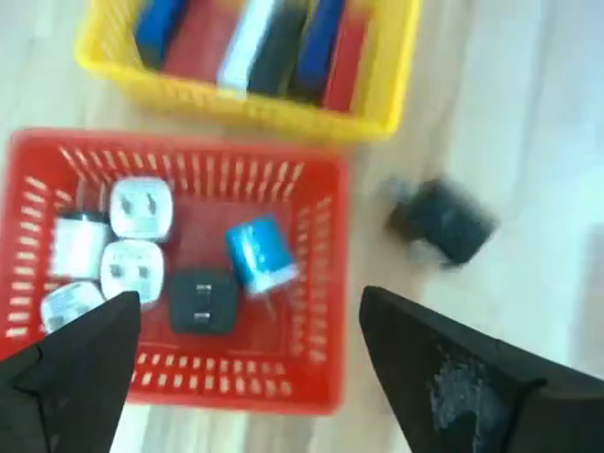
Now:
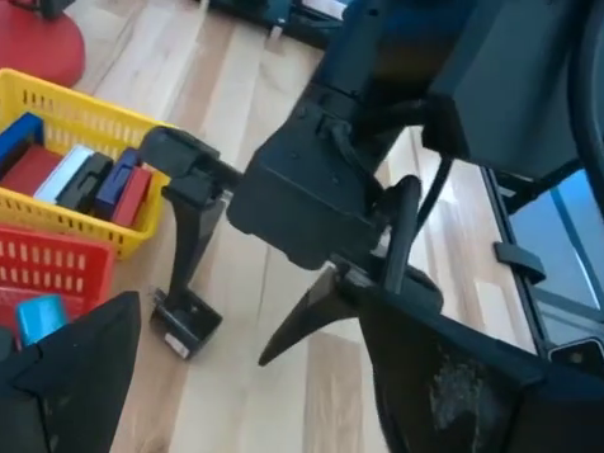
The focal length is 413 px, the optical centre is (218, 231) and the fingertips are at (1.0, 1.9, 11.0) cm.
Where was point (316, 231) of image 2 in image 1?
out of view
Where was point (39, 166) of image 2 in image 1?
[209, 23]
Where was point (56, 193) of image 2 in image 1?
[244, 72]
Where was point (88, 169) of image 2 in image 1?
[277, 26]
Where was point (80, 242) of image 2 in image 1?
[296, 152]
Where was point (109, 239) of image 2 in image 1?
[329, 132]
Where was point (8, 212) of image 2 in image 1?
[192, 106]
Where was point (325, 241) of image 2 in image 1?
out of view
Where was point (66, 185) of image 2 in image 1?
[255, 58]
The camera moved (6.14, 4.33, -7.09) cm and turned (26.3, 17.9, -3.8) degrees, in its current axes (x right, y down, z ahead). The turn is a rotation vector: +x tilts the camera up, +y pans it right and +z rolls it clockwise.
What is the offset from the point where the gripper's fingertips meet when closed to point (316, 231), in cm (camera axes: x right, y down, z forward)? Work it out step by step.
Same point in image 1: out of view, so can't triangulate
Depth ≈ 17.0 cm
Right of the camera = (x - centre x) · depth / focal length = (316 - 218) · 17.0 / 413 = 4.0 cm
Down from the camera = (y - centre y) · depth / focal length = (231 - 231) · 17.0 / 413 = 0.0 cm
From the fingertips = (right, down, depth) - fingertips = (4.0, 0.0, 17.0) - (1.0, 1.9, 11.0) = (3.0, -1.9, 6.0) cm
Between the fingers? no
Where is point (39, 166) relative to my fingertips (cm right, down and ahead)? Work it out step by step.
Same point in image 1: (209, 23)
Lens distortion: small
Corrected for the turn = (209, 23) rotated by (-26.3, -17.9, 3.8) degrees = (88, 220)
Parallax in y = 220 - 166 = 54 px
Pixels from centre = 220 - 231 = -11 px
Depth = (focal length · move down - pixels from centre · move ahead) / parallax = (413 · 4.33 - (-11) · (-7.09)) / 54 = (1788.29 - 77.99) / 54 = 1710.3 / 54 = 31.7 cm
Right of the camera = (x - centre x) · depth / focal length = (39 - 218) · 31.7 / 413 = -13.7 cm
Down from the camera = (y - centre y) · depth / focal length = (166 - 231) · 31.7 / 413 = -5.0 cm
From the fingertips = (right, down, depth) - fingertips = (-13.7, -5.0, 31.7) - (1.0, 1.9, 11.0) = (-14.7, -6.9, 20.7) cm
Between the fingers? no
